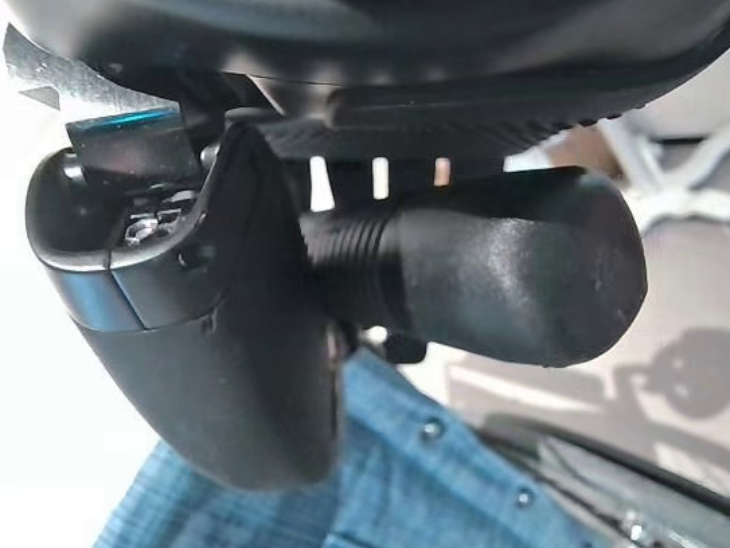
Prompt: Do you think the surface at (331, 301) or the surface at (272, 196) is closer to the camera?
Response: surface at (272, 196)

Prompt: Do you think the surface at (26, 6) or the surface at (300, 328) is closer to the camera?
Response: surface at (26, 6)

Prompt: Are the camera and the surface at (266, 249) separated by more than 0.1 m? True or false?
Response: False

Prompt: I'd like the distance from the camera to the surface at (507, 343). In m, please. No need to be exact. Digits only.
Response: 0.08

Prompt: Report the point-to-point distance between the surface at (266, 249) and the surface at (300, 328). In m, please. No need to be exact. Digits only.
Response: 0.02

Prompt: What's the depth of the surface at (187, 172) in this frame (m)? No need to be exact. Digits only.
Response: 0.06

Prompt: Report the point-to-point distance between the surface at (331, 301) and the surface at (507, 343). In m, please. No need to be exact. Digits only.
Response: 0.04

